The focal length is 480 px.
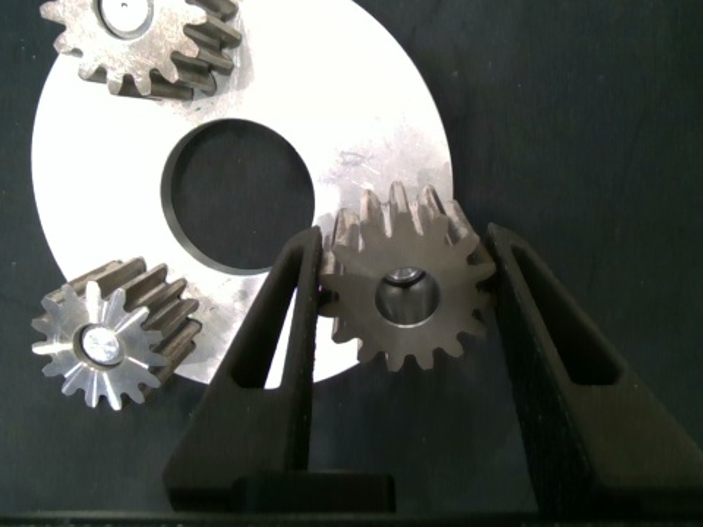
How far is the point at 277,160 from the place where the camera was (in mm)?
154

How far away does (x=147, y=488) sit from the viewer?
0.199m

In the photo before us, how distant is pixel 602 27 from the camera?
0.136m

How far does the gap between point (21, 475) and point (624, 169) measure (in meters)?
0.260

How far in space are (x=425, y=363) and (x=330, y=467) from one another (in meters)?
0.095

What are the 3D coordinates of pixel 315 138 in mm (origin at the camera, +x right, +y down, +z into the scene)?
(-11, -38, 146)

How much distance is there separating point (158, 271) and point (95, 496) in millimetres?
117

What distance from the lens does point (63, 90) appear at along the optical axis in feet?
0.480

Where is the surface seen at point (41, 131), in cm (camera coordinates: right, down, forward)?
(-9.8, -4.2, 15.0)

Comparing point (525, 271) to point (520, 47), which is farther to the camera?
point (520, 47)

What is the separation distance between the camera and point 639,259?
15.4 centimetres

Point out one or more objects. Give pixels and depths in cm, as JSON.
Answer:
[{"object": "white disc", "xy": [374, 125], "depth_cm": 14.3}]

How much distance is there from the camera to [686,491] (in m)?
0.061

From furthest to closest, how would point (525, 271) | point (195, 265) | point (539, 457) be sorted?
point (195, 265)
point (525, 271)
point (539, 457)

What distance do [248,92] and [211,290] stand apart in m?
0.065

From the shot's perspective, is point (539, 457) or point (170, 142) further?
point (170, 142)

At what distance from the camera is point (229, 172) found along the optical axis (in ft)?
0.514

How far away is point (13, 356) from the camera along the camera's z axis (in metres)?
0.184
